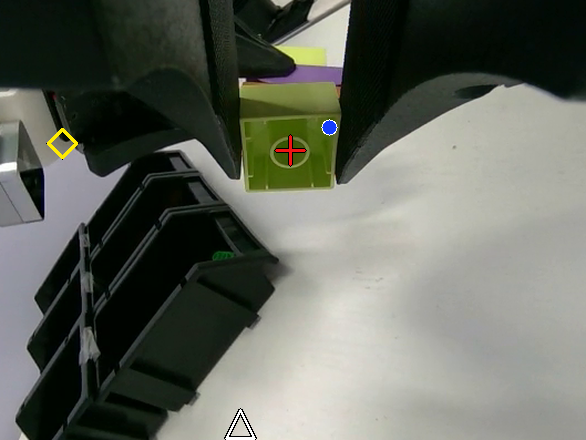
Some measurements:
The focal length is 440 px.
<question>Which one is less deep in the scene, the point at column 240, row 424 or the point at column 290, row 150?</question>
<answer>the point at column 290, row 150</answer>
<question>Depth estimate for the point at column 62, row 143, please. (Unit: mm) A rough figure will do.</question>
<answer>roughly 245 mm</answer>
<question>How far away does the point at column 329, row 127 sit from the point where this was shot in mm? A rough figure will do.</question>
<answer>roughly 139 mm</answer>
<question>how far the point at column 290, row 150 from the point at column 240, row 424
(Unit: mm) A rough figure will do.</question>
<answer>roughly 257 mm</answer>
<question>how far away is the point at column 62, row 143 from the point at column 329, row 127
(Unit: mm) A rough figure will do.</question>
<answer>roughly 180 mm</answer>
